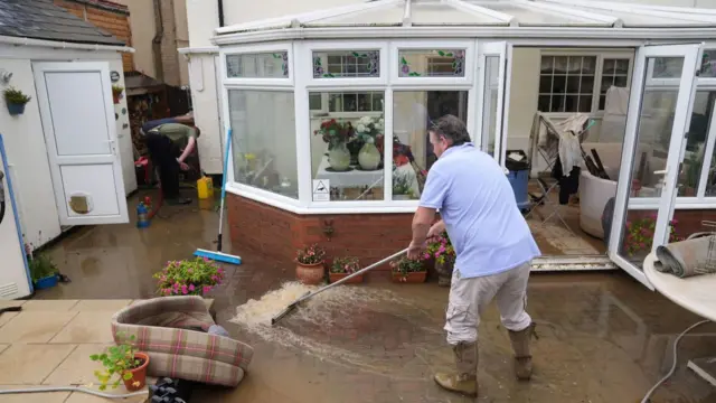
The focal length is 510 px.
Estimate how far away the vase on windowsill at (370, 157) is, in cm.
559.8
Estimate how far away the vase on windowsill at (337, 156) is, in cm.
566.0
